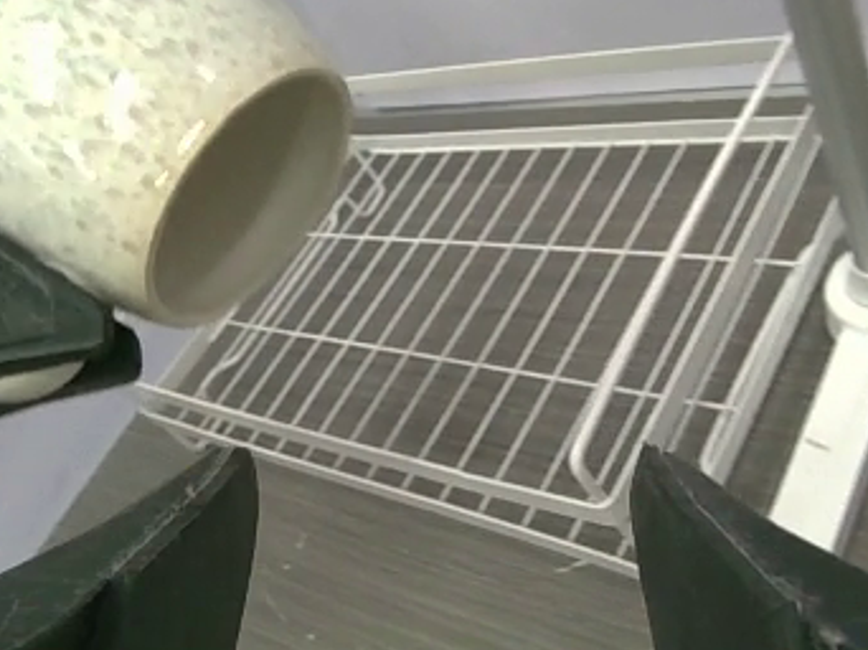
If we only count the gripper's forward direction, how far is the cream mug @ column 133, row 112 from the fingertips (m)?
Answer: Something like 0.095 m.
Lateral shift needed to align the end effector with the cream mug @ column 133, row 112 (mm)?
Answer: That's 67 mm to the left.
